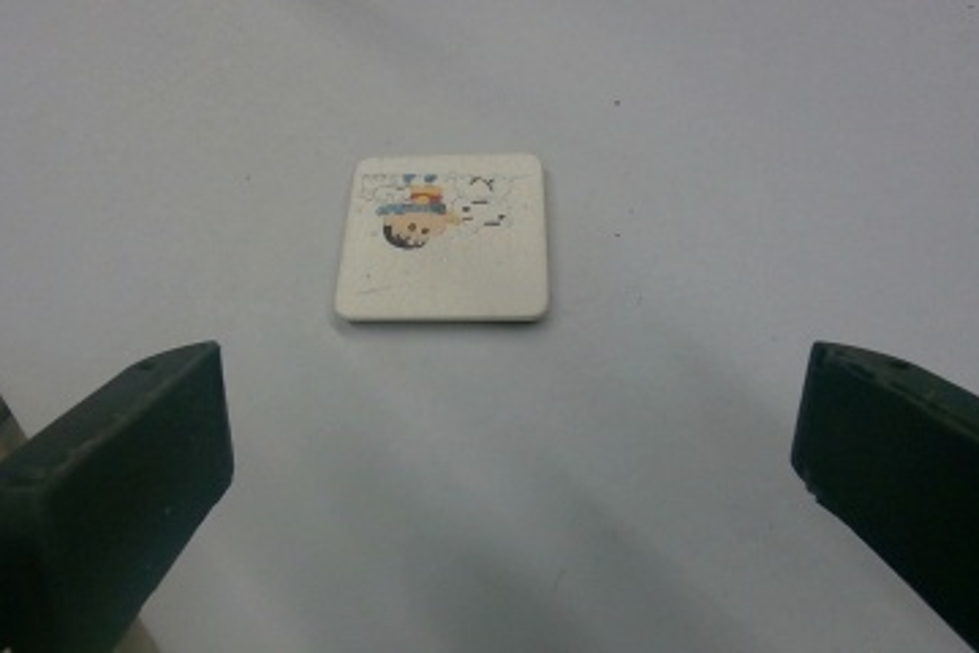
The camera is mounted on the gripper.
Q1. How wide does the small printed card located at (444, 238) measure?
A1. Best guess: 5.7 cm.

